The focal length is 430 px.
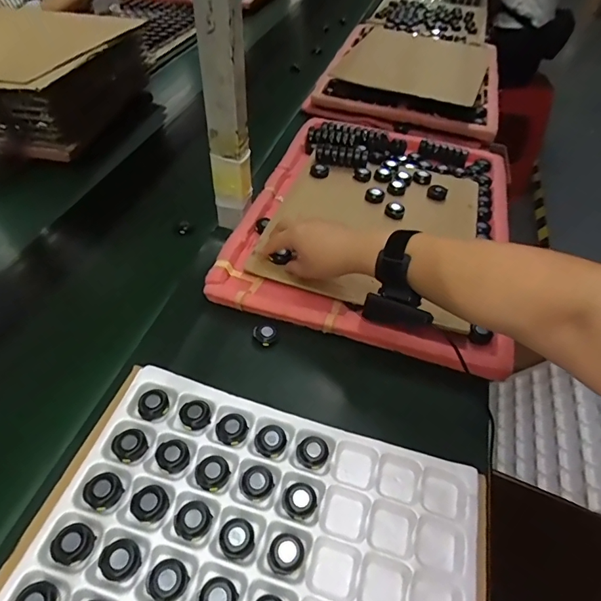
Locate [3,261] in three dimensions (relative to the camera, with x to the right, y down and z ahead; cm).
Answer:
(-49.5, -6.5, 71.9)

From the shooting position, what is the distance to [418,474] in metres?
0.416

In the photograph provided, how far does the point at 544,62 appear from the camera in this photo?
1.743 meters

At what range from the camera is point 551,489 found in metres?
0.782

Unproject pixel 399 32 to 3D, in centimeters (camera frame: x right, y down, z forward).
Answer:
(26.2, -71.1, 114.3)

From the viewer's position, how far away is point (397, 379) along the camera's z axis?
511mm

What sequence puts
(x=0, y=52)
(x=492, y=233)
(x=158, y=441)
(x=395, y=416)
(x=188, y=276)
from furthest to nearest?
(x=0, y=52) → (x=492, y=233) → (x=188, y=276) → (x=395, y=416) → (x=158, y=441)

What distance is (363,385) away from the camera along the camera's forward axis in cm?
50.3

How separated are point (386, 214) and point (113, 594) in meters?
0.562

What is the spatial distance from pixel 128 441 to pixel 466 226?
53.9cm

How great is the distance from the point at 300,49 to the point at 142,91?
0.703 m

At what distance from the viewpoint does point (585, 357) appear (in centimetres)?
33.1

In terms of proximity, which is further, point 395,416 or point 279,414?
point 395,416

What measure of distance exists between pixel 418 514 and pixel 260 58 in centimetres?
175.8

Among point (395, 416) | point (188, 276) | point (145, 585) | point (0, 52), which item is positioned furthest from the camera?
point (0, 52)

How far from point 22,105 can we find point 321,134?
1.660 feet

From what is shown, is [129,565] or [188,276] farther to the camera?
[188,276]

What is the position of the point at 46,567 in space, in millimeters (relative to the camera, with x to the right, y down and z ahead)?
(-199, 209, 337)

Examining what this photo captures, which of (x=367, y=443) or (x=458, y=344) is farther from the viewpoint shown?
(x=458, y=344)

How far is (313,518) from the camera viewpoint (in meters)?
0.385

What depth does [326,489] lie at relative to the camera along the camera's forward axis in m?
0.397

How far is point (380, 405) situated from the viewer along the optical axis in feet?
1.627

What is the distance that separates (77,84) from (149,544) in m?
0.749
